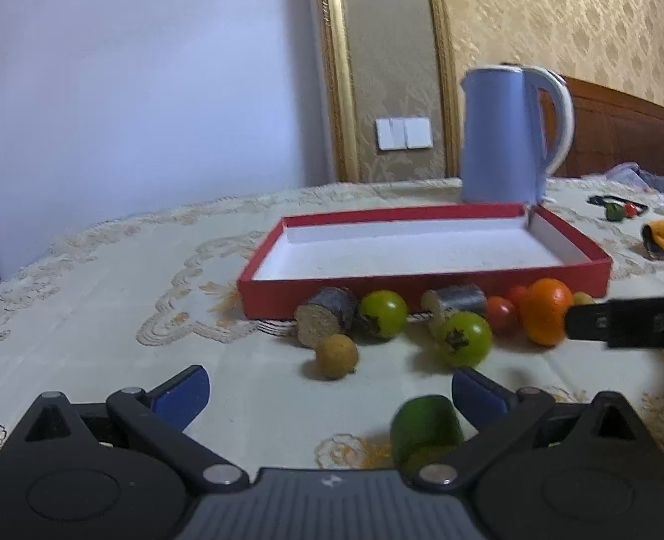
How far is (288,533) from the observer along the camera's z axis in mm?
45

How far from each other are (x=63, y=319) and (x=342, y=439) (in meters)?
0.323

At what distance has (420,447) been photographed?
0.127 meters

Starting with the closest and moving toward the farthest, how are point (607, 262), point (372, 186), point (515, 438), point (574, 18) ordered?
1. point (515, 438)
2. point (607, 262)
3. point (372, 186)
4. point (574, 18)

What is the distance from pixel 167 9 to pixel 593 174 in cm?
156.5

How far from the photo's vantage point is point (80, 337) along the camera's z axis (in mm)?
273

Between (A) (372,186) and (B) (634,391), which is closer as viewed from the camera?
(B) (634,391)

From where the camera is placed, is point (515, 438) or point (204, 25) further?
point (204, 25)

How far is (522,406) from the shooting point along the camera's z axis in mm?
81

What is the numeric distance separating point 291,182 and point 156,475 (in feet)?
3.490

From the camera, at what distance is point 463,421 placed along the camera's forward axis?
15.9 centimetres

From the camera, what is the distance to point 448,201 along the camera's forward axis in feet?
1.912

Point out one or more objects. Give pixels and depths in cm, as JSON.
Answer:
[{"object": "red box", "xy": [420, 290], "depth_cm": 26.2}, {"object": "blue kettle", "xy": [509, 134], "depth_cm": 48.1}]

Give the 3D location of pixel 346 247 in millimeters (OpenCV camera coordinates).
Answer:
(16, -25, 409)

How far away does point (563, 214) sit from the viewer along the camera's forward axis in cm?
48.5

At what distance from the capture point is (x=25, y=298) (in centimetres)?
37.2

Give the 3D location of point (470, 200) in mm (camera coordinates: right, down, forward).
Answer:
(225, -114, 565)

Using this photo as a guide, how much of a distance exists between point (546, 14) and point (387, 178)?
1.011 m
